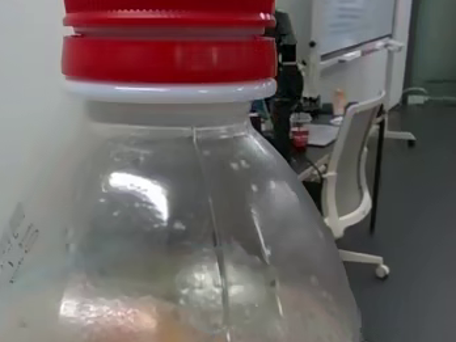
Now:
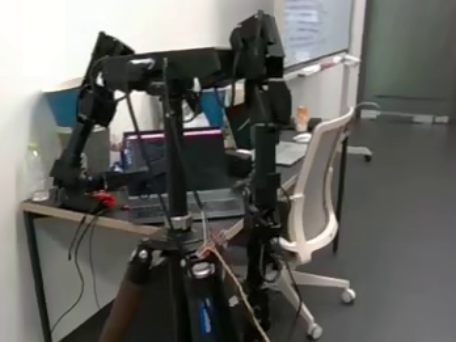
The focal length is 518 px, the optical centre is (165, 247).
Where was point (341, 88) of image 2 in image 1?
[385, 73]
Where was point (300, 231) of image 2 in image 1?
[333, 207]
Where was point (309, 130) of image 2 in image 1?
[344, 112]
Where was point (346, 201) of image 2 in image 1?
[383, 182]
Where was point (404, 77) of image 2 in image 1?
[453, 62]
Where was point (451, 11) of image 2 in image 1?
out of view
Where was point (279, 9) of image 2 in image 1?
out of view
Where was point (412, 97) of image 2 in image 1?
out of view
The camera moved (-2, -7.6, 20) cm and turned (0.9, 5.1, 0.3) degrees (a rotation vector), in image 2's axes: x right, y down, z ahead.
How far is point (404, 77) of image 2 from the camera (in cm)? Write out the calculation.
In image 1: (453, 62)
Lens distortion: too large to triangulate
Estimated depth ~ 591.8 cm
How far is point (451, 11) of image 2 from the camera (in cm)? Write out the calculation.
In image 1: out of view, so can't triangulate
Estimated depth ~ 541.0 cm
